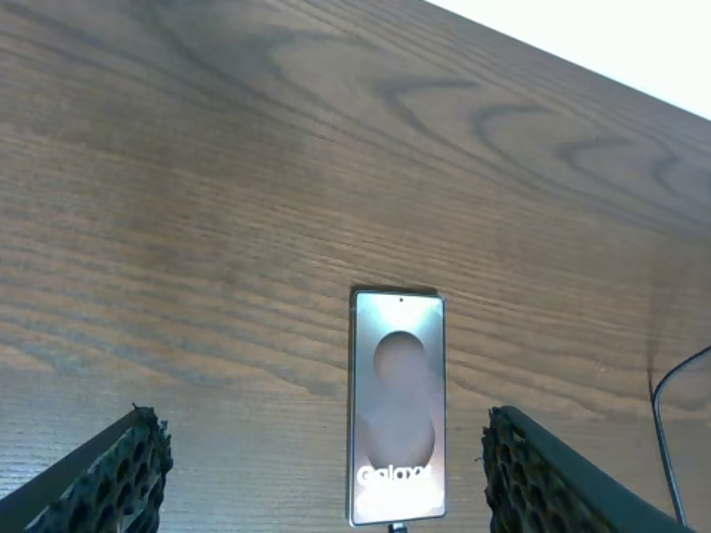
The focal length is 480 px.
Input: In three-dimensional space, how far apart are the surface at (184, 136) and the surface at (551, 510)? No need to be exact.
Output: around 0.31 m
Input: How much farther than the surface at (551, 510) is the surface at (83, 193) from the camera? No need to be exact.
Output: around 0.21 m
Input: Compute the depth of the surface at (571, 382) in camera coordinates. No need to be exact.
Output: around 0.44 m
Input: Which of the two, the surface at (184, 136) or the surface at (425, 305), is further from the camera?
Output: the surface at (425, 305)
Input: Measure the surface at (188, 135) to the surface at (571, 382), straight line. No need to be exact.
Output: around 0.38 m
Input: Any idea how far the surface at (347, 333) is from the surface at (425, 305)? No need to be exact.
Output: around 0.07 m
